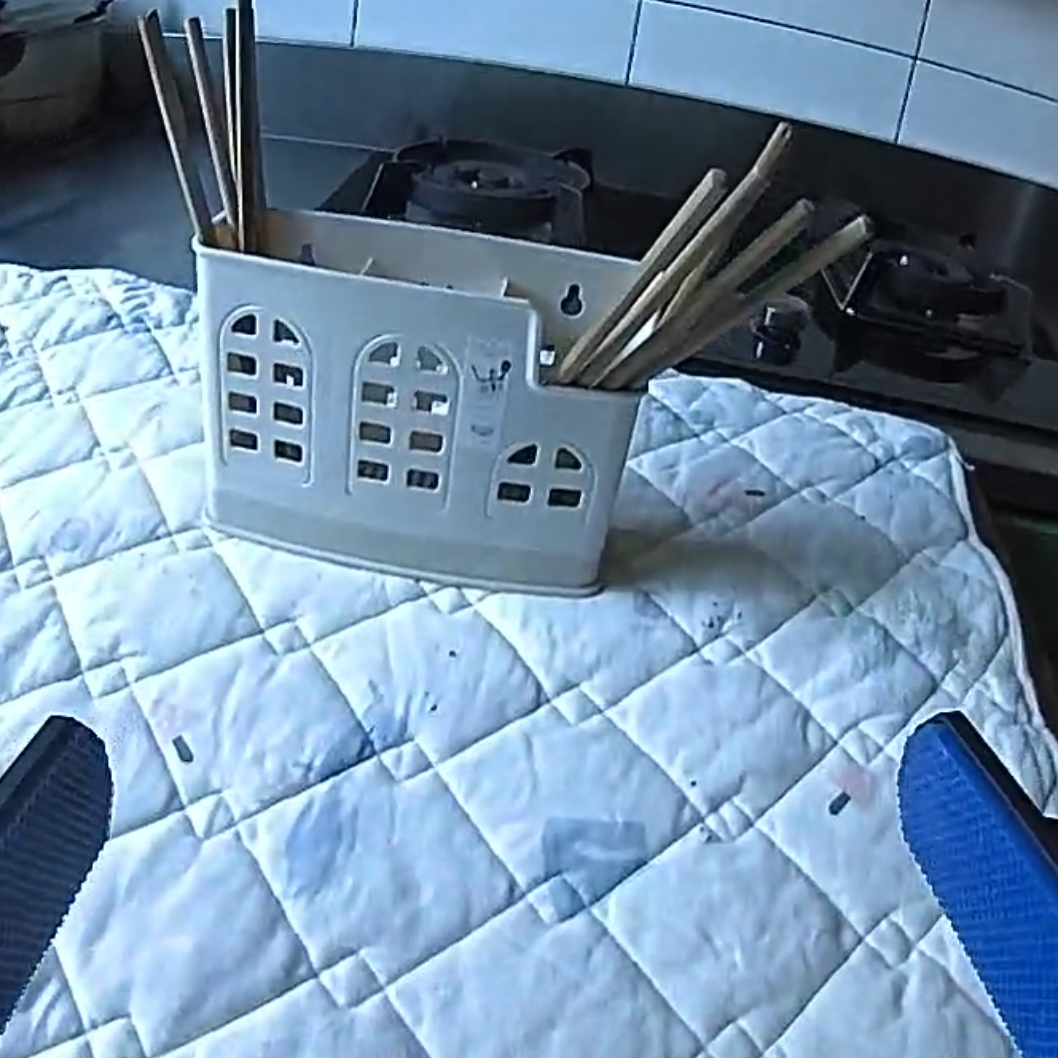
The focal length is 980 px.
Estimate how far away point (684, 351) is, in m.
0.369
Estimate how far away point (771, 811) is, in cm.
35.3
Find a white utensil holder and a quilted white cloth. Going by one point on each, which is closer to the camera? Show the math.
White utensil holder: at (389, 426), depth ≈ 41.1 cm
Quilted white cloth: at (504, 1030), depth ≈ 26.4 cm
Depths: 26.4 < 41.1
Closer: quilted white cloth
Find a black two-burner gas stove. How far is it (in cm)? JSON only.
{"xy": [912, 325], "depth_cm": 83.1}
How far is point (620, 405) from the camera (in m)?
0.401
